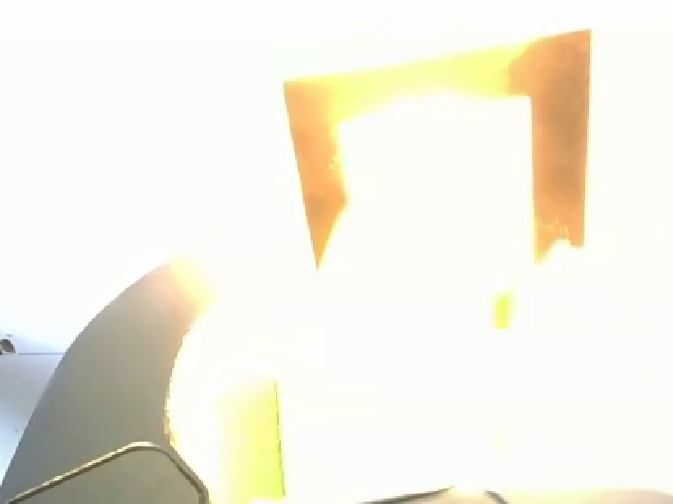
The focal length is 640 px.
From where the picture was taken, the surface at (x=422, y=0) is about 8.0 in away.
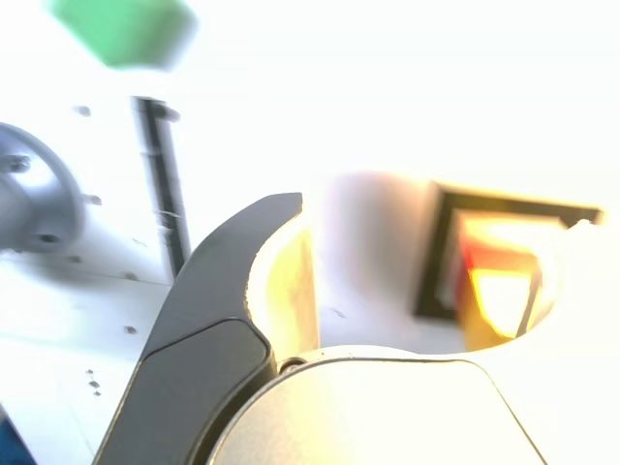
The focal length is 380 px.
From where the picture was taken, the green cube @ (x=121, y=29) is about 7.0 in away.
